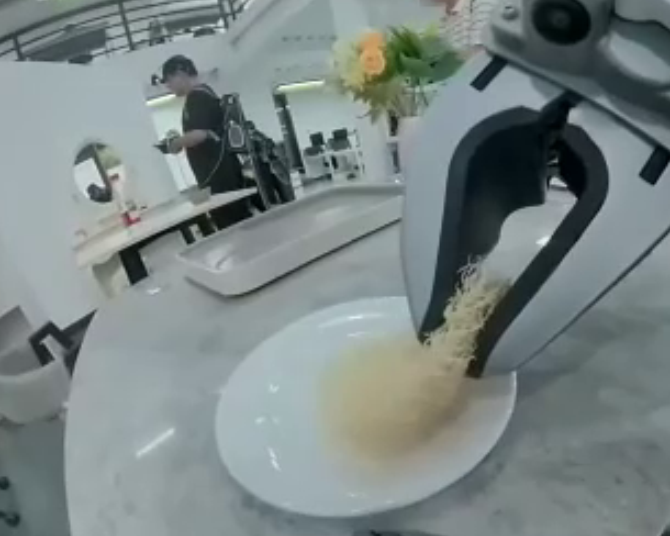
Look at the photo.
(1) depth from camera for the point at [75, 420]
In mm, please. A rough figure will do. Don't use digits.
Solution: two hundred six millimetres
(2) What's the depth to the point at [552, 429] in mm? A rough figure will do. Don't use digits.
Solution: one hundred ten millimetres
(3) which one is more distant the point at [315, 398] or the point at [515, 159]
Solution: the point at [315, 398]
(4) How far does the point at [332, 139] lie from the point of view of this shot in mm? A rough figure will do. Don't use digits.
Solution: four thousand nine hundred thirty-one millimetres
(5) Estimate how far the point at [137, 275] lies from the point at [332, 139] in the physical scene. In mm, please. A rough figure will do. Don't use digits.
Solution: four thousand one hundred forty millimetres
(6) What's nearer the camera in this picture, the point at [409, 490] or the point at [137, 275]?
Solution: the point at [409, 490]
(7) Checking: how far is the point at [515, 159] from the point at [75, 420] in mm? A rough figure will do. Don't use digits.
Solution: three hundred twenty-three millimetres
